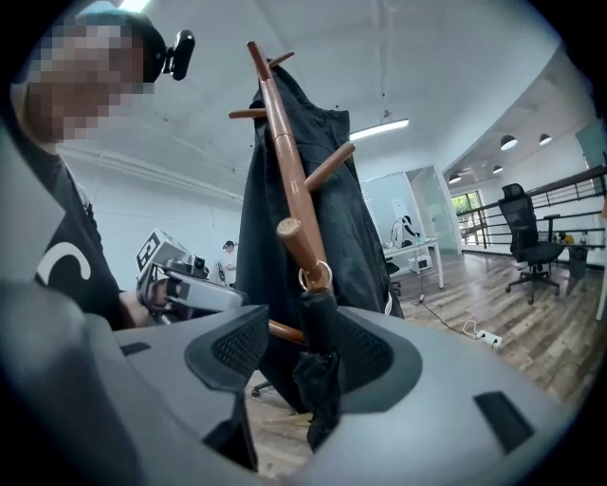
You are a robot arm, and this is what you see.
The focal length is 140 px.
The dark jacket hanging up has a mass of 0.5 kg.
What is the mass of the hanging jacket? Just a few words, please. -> 0.5 kg
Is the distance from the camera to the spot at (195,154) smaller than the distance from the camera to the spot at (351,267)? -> No
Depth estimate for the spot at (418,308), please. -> The spot at (418,308) sits about 55.1 inches away.
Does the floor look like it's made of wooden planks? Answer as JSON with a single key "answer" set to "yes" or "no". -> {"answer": "yes"}
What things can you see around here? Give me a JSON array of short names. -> ["coat rack", "dark jacket", "office chair", "desk", "person", "power strip", "railing", "ceiling light", "gripper"]
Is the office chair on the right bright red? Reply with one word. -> No
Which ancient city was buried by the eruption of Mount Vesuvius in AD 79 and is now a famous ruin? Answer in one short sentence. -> The city was Pompeii.
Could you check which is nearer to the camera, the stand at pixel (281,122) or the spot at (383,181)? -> Looks like the stand at pixel (281,122).
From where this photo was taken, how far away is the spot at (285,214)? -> It's roughly 8.5 inches from the lens.
